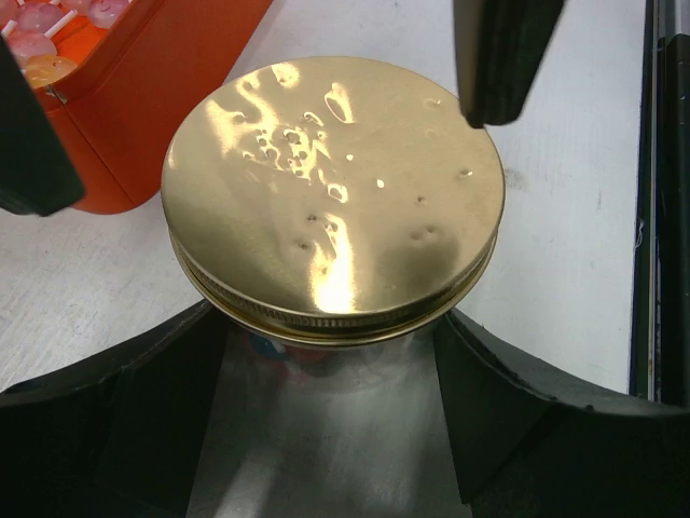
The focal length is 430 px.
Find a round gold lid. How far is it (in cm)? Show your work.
Pixel: (331, 189)
Endpoints: (163, 201), (502, 201)
Apparent size = 502 - 163 = 339 px
True size ≈ 7.6 cm
Distance from the camera = focal length · true size / apparent size = 430 · 7.6 / 339 = 9.6 cm
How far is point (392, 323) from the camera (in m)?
0.089
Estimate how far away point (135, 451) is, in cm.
8.5
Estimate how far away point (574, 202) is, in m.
0.177
